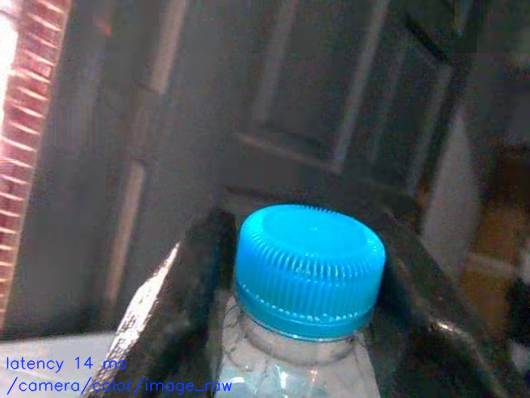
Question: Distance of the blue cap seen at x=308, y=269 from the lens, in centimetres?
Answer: 6.1

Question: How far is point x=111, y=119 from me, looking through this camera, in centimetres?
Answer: 40.4

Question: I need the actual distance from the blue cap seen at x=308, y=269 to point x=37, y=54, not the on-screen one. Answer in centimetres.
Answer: 42.6

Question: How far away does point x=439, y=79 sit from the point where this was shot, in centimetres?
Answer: 91.4

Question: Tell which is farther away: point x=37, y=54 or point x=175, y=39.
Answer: point x=175, y=39

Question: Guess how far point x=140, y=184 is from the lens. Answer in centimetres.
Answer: 44.5

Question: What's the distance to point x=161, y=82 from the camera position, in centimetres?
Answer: 42.5

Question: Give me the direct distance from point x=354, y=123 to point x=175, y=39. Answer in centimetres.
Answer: 40.4

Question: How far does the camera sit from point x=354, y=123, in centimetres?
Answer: 69.1

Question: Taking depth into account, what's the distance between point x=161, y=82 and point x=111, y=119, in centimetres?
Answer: 7.7

